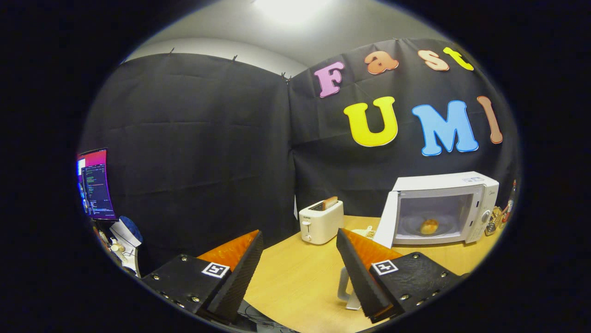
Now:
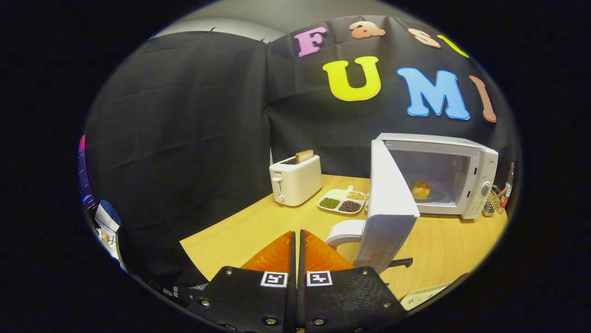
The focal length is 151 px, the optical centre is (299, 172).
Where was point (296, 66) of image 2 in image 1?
[318, 108]
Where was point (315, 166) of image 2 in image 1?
[339, 211]
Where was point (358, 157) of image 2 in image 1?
[377, 198]
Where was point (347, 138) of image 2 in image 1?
[368, 182]
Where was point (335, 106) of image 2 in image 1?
[356, 151]
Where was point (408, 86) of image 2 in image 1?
[422, 126]
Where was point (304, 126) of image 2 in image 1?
[327, 170]
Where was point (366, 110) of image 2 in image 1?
[384, 154]
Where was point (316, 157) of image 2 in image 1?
[340, 203]
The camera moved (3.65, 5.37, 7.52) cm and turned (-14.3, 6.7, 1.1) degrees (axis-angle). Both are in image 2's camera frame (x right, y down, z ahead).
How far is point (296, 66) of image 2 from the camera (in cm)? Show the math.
In image 1: (318, 108)
Lens distortion: too large to triangulate
Estimated depth ≈ 74.0 cm
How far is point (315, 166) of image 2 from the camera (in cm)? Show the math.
In image 1: (339, 211)
Lens distortion: too large to triangulate
Estimated depth ≈ 59.2 cm
